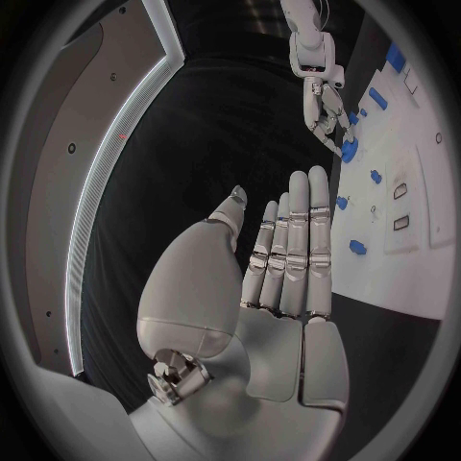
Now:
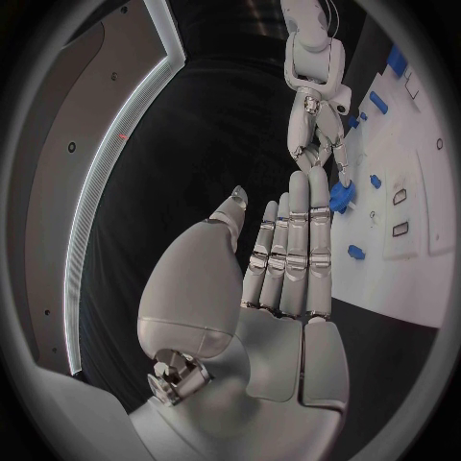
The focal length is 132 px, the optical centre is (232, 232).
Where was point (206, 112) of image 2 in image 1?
[206, 112]
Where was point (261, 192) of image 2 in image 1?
[262, 190]
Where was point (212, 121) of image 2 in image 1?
[212, 120]
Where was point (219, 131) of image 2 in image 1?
[219, 130]
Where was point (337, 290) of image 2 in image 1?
[339, 286]
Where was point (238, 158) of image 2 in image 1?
[238, 157]
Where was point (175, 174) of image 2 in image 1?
[175, 173]
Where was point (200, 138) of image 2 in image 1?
[200, 137]
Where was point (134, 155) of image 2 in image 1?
[135, 155]
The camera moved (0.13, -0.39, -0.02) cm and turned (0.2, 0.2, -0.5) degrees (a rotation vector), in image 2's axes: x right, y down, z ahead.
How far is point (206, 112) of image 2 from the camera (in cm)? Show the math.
Match in image 1: (206, 112)
Lens distortion: too large to triangulate
Estimated depth ≈ 72.5 cm
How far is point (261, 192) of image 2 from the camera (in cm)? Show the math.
Match in image 1: (262, 190)
Lens distortion: too large to triangulate
Estimated depth ≈ 60.5 cm
